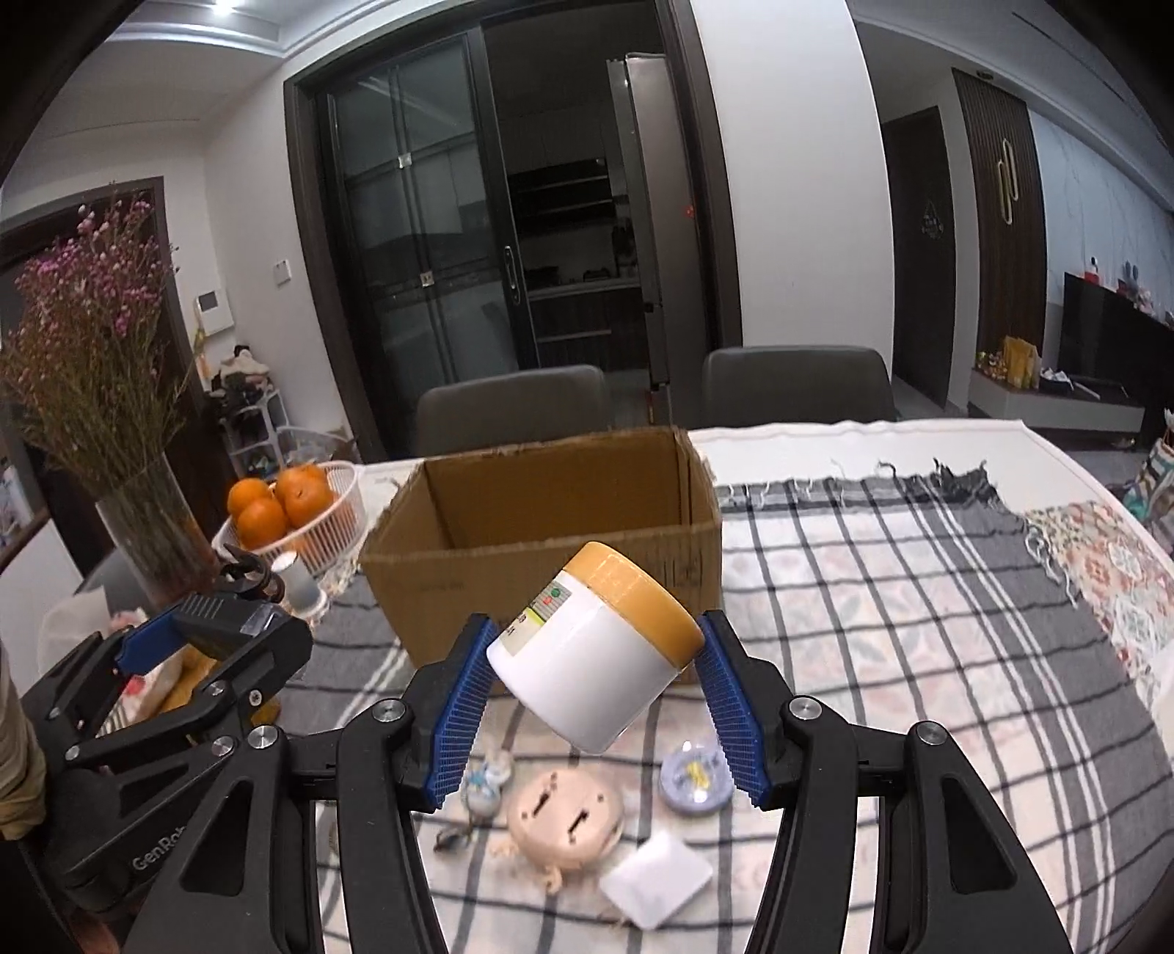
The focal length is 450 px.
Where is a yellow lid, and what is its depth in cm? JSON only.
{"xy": [605, 571], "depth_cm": 9.7}
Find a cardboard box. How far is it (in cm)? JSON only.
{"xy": [483, 528], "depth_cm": 40.9}
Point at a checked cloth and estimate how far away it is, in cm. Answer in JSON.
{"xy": [899, 601], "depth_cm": 34.6}
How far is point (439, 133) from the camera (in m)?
1.140
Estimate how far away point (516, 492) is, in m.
0.392
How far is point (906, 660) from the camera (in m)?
0.292
